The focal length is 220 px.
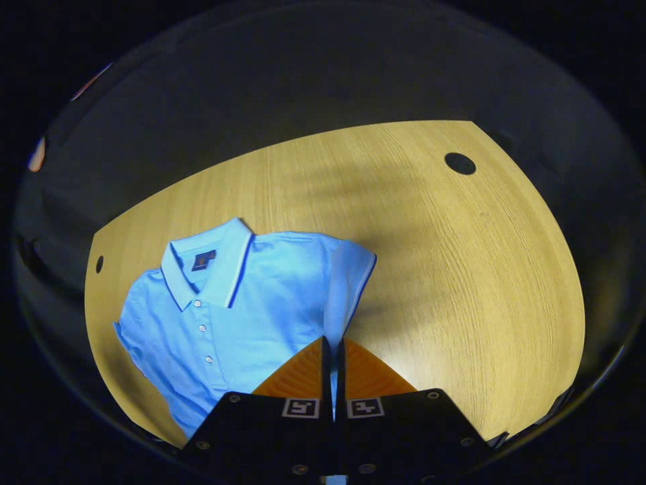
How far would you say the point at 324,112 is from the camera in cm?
30.7

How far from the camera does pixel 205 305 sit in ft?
0.794

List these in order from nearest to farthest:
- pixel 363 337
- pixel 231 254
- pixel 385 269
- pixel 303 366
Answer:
1. pixel 303 366
2. pixel 363 337
3. pixel 385 269
4. pixel 231 254

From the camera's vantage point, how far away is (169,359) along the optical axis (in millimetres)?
213

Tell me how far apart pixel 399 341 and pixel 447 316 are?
0.194 feet

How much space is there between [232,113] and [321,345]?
36.7 cm

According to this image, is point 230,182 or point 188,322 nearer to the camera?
point 188,322

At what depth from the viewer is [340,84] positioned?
0.808 ft

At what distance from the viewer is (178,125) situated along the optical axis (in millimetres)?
240

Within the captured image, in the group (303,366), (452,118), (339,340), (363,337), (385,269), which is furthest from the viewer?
(452,118)

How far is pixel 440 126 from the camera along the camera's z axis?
32.3cm

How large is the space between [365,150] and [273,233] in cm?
20.8

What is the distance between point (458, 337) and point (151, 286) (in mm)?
439

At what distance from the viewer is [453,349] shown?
168mm

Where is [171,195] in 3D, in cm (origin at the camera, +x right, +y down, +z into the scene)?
(-31.7, -11.3, 36.2)

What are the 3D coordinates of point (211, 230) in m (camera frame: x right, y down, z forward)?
(-0.165, -0.022, 0.288)

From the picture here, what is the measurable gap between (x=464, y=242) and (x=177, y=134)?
468mm

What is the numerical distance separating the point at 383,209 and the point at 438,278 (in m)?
0.117

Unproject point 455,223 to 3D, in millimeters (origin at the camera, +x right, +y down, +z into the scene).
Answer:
(166, -27, 232)

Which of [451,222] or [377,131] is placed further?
[377,131]

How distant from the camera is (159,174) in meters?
0.334

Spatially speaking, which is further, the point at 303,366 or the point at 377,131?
the point at 377,131

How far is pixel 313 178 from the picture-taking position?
305 mm
